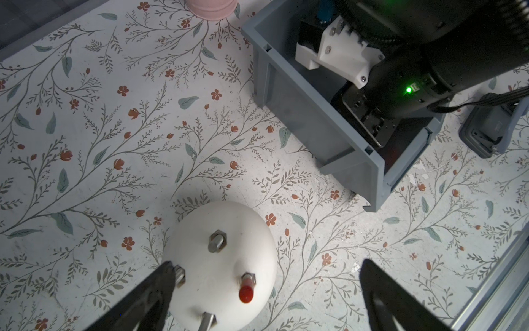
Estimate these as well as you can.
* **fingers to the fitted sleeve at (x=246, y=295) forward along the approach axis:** 1.6 centimeters.
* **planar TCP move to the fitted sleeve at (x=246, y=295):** 1.3 centimeters left; 4.8 centimeters down.
